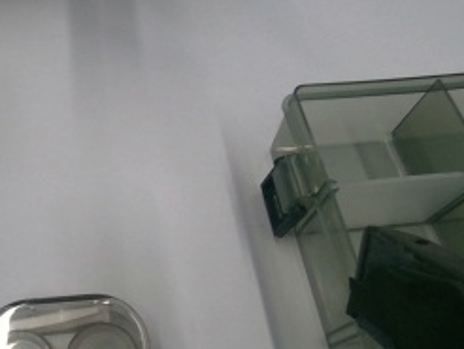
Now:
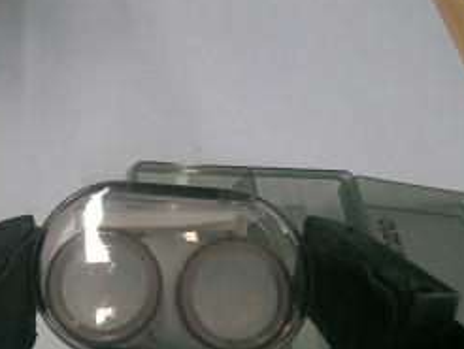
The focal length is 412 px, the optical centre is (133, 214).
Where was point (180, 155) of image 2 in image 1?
hidden
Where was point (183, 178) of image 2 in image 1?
[353, 101]
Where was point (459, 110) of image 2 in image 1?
out of view
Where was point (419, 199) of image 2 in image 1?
out of view
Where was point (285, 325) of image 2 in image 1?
moved
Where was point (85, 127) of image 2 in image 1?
[215, 81]
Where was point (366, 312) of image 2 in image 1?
on the gripper
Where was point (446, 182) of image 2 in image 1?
out of view
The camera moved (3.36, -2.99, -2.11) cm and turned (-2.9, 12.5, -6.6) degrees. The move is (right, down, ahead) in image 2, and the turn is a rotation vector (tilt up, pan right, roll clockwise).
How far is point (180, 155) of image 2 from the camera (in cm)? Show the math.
Match in image 1: hidden, so can't triangulate
Depth ≈ 26.1 cm
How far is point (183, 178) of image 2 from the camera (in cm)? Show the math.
Match in image 1: (353, 101)
Lens distortion: small
Corrected for the turn = (353, 101) rotated by (2.9, -12.5, 6.6) degrees = (262, 109)
Disparity in x = 262 - 183 = 79 px
Pixels from centre = 262 - 133 = 129 px
Depth = (focal length × move right - pixels from centre × move ahead) / disparity = (412 × 3.36 - 129 × (-2.11)) / 79 = (1384.32 - (-272.19)) / 79 = 1656.51 / 79 = 21.0 cm
